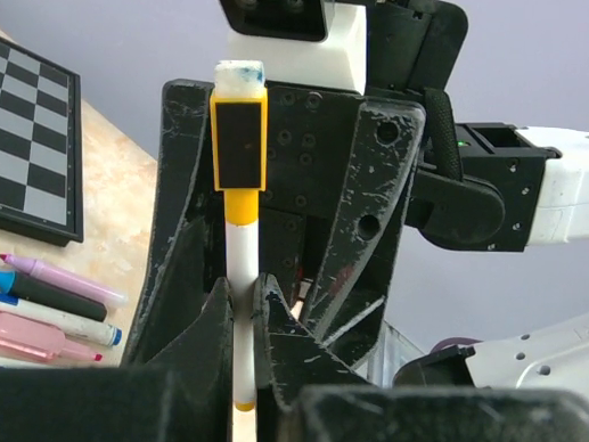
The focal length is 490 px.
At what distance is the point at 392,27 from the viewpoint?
23.9 centimetres

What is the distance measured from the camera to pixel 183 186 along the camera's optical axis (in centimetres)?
18.8

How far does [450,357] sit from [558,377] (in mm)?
75

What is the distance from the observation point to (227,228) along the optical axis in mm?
130

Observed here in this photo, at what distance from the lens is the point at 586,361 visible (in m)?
0.347

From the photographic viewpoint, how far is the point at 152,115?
0.676 m

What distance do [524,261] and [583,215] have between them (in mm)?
405

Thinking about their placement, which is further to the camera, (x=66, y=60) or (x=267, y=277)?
(x=66, y=60)

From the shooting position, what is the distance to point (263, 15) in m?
0.169

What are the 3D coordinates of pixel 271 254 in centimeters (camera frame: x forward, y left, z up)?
(21.3, 1.0, -1.4)

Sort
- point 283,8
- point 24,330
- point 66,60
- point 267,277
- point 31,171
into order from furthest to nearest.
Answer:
point 66,60
point 31,171
point 24,330
point 283,8
point 267,277

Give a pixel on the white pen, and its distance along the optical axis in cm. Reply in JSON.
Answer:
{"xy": [243, 255], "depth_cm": 13.3}

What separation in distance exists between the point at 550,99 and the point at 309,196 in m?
0.493

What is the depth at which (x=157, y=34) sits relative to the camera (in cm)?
63.8

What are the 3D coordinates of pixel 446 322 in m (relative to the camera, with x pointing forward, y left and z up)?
(0.711, -0.210, -0.143)

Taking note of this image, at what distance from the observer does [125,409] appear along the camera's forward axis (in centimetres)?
3.2

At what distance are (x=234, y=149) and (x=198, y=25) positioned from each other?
0.570 meters

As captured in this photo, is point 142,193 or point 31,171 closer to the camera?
point 31,171
